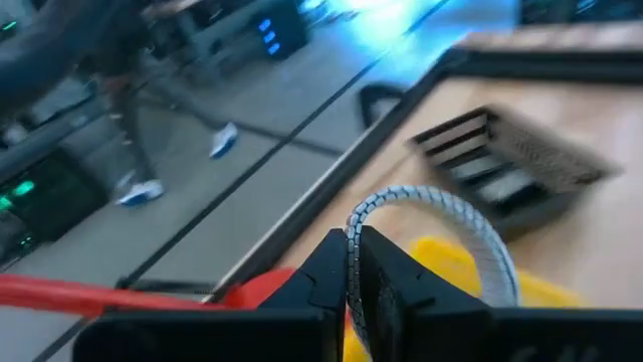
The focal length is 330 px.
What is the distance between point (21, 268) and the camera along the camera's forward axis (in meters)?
2.089

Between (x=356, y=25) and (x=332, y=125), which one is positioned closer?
(x=332, y=125)

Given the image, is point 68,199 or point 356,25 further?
point 356,25

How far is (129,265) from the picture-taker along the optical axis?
179.4 centimetres

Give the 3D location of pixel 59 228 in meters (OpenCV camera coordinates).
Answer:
(-1.840, 0.311, 2.243)

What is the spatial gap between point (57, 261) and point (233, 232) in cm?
126.0

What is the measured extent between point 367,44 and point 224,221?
2204mm

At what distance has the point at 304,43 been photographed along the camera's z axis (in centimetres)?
361.4

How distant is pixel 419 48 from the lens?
2.664 metres

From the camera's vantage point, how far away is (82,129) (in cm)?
270.2

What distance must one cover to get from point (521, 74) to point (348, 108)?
1.882 meters

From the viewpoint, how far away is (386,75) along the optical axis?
98.04 inches

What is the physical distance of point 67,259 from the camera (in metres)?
2.014

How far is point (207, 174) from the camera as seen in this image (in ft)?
7.402

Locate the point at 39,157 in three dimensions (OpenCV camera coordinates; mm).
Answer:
(-1977, -186, 2239)

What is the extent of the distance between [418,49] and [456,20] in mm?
552

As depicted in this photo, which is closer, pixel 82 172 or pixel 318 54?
pixel 82 172
